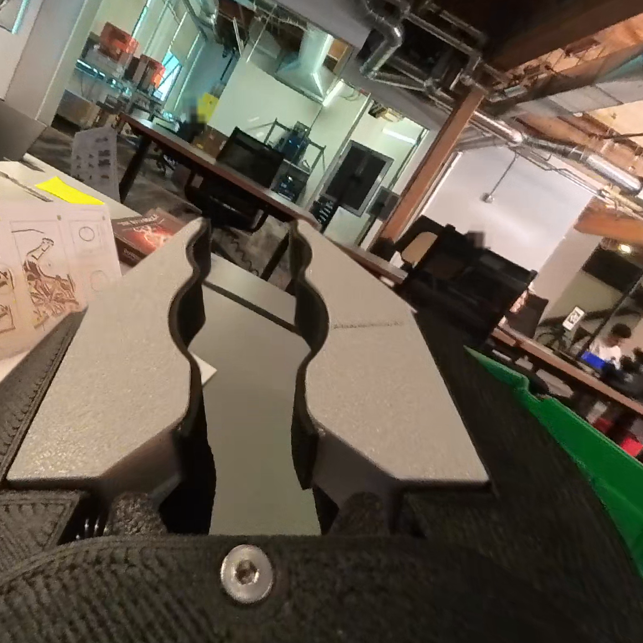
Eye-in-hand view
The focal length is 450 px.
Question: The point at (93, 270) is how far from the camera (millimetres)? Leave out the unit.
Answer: 302

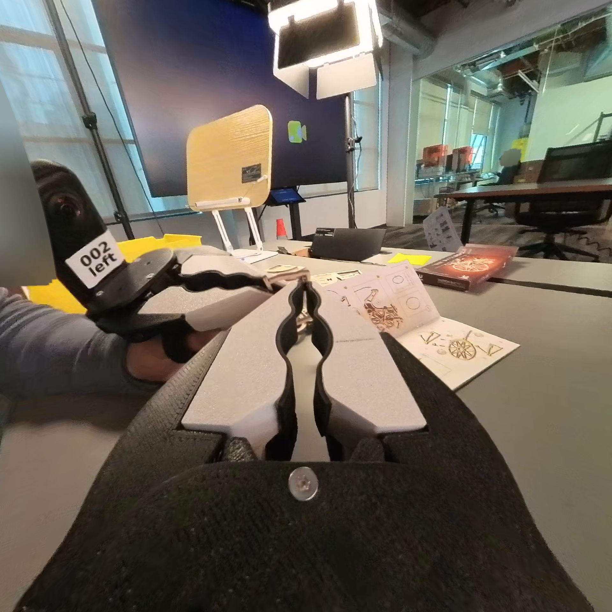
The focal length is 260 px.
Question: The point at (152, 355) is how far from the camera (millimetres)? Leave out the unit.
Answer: 223

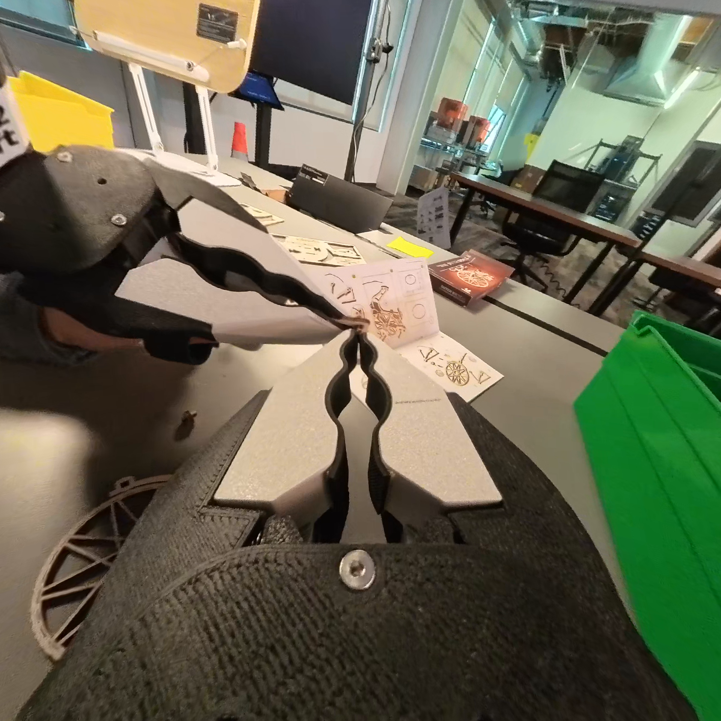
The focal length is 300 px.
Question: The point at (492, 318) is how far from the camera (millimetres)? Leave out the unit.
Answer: 428

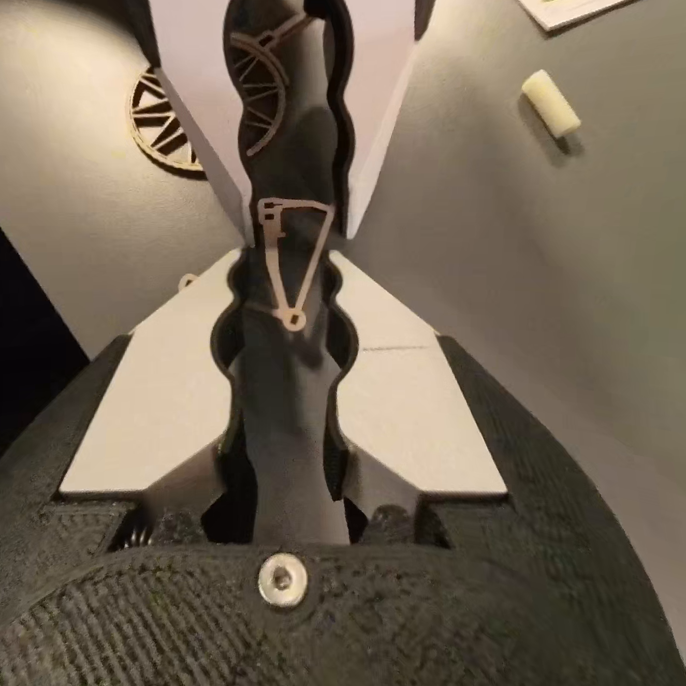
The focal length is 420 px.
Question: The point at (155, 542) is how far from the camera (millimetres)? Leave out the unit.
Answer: 58

